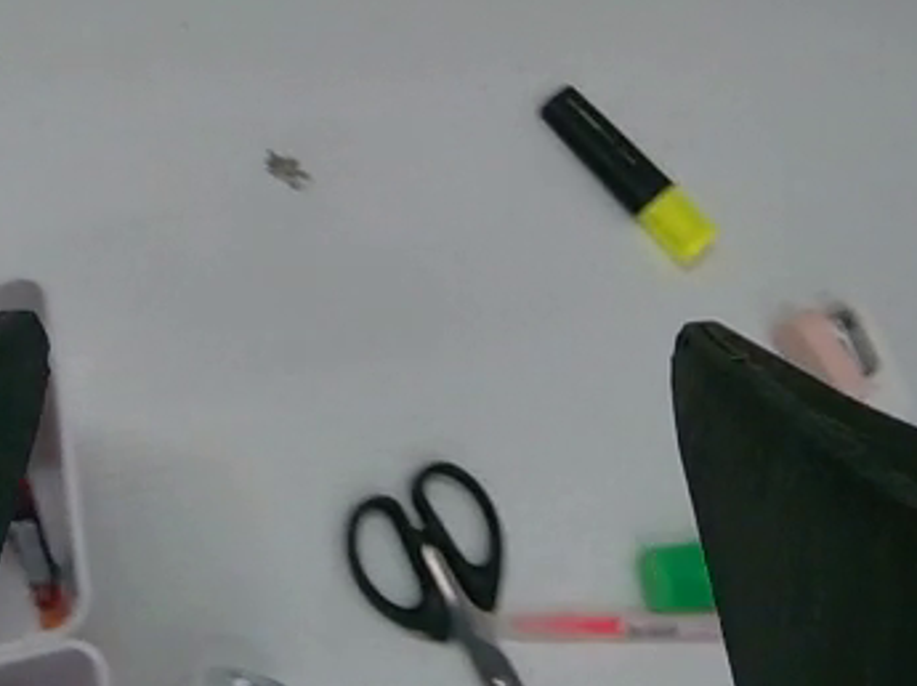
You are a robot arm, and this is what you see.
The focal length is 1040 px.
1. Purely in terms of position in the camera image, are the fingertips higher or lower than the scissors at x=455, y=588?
higher
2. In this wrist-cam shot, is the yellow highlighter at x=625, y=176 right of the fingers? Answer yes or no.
yes
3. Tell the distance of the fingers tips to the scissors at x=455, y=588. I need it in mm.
286
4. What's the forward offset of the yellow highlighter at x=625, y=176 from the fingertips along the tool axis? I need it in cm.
25.3
